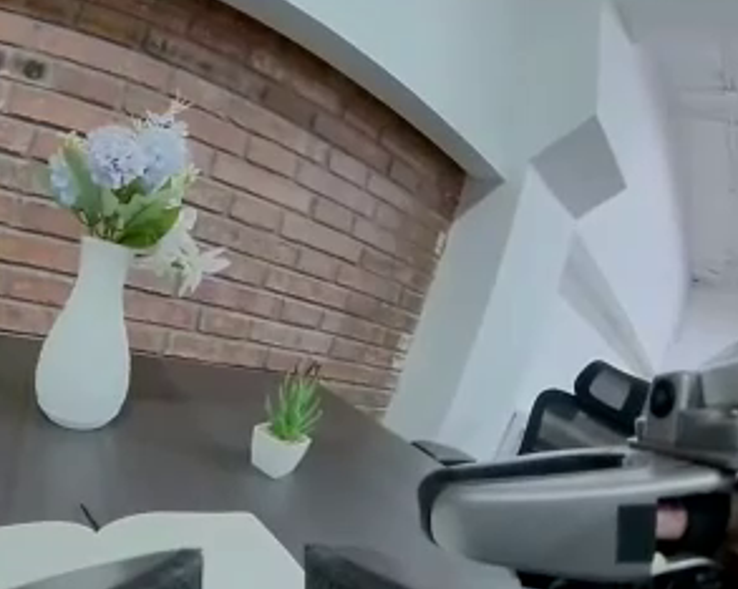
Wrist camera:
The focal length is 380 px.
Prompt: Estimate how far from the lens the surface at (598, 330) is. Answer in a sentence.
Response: The camera is 2.602 metres from the surface at (598, 330).

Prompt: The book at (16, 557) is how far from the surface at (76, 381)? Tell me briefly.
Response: Around 0.205 metres, point to point.

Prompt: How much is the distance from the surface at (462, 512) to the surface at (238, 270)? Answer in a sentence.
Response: They're about 0.711 metres apart.

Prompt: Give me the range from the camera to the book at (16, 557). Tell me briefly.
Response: Roughly 0.127 metres.

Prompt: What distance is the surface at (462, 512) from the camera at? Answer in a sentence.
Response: It's about 0.123 metres away.

